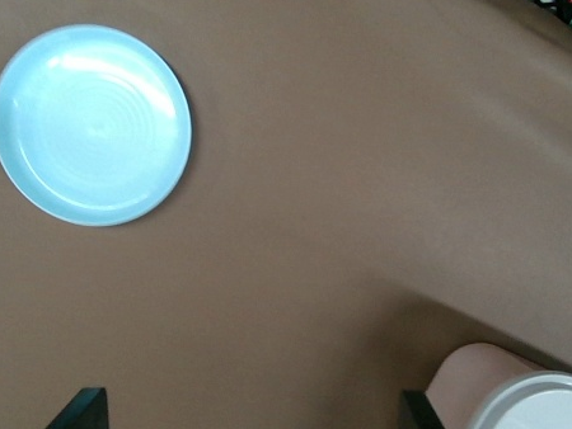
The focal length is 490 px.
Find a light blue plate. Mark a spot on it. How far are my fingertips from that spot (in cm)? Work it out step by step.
Where the fingertips would meet: pixel (252, 417), depth ~ 16.4 cm
Light blue plate: pixel (92, 127), depth ~ 47.7 cm
Forward = object depth - fingertip depth = 47.7 - 16.4 = 31.3 cm
Right of the fingertips ~ -17.6 cm
Down from the fingertips ~ -16.3 cm
Distance = sqrt(forward**2 + right**2 + down**2) = sqrt(31.3**2 + (-17.6)**2 + (-16.3)**2) = 39.4 cm
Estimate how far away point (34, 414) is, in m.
0.519
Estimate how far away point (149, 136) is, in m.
0.480
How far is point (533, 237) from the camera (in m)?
0.523
